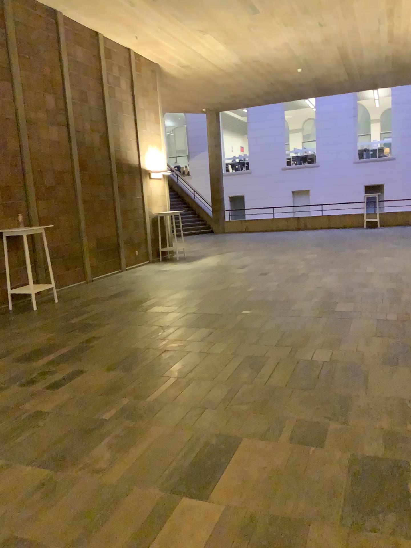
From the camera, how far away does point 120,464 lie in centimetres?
250

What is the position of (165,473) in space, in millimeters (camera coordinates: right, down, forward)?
(-209, 1080, 2396)

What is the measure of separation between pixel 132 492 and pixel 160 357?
1927 millimetres

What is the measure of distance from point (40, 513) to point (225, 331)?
2868 millimetres

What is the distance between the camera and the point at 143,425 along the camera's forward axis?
115 inches

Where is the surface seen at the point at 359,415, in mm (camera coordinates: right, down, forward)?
(975, 926, 2861)

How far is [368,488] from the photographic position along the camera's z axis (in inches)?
85.7

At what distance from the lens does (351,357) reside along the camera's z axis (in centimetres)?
383

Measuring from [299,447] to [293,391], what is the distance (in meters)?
0.74

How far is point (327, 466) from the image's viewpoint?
7.74 feet

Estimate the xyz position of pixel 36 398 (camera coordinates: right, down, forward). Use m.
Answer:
(-1.27, 0.98, 3.44)

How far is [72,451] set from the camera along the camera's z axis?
104 inches

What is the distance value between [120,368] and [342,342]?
2036 millimetres

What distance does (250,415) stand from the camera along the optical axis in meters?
2.96

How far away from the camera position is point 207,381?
3.56 metres

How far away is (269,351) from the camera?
13.6 feet
